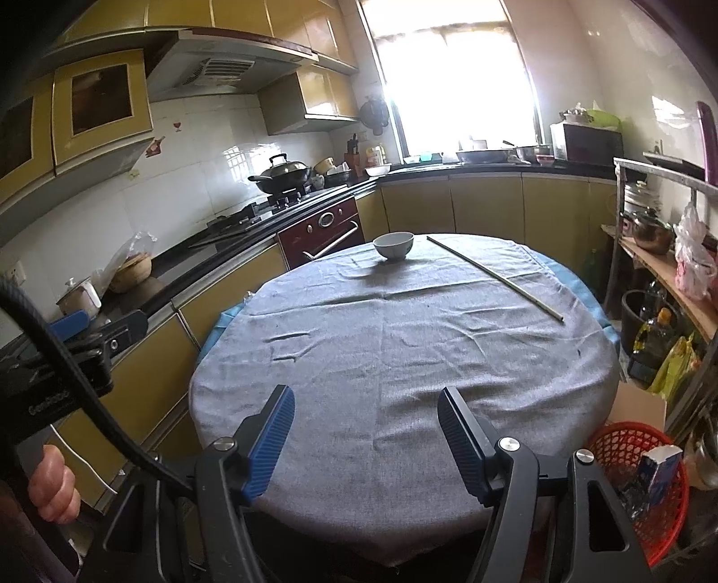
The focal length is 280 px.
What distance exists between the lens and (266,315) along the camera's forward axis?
0.642 metres

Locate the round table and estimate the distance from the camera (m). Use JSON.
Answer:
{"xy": [404, 359], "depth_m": 0.410}

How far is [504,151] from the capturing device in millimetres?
1241

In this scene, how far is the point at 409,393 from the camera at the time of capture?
350 mm

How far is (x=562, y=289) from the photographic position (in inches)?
17.02

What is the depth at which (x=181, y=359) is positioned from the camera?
573mm

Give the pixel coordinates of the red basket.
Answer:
(628,444)

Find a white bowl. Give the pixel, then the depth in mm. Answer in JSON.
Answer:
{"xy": [394, 245], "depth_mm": 704}

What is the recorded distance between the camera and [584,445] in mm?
214

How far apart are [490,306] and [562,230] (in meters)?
1.247

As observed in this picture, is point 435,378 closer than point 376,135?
Yes

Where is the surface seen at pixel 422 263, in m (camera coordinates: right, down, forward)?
(0.152, -0.137, 0.695)

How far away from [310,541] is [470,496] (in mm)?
174

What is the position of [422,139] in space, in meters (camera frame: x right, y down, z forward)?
(0.458, -1.387, 1.810)

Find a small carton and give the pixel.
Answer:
[660,471]

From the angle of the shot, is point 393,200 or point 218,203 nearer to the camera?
point 218,203

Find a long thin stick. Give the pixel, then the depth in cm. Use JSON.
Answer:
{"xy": [531, 299], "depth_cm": 45.2}

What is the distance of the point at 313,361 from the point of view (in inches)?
18.00

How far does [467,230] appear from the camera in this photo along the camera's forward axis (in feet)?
4.830

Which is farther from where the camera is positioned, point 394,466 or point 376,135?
point 376,135

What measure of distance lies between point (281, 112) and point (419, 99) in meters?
1.081

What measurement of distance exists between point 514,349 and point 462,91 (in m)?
2.106
